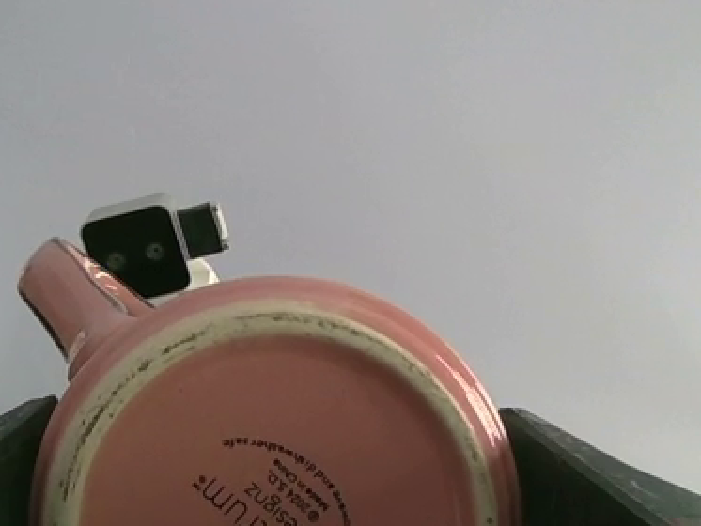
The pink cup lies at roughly 12.3 cm from the camera.
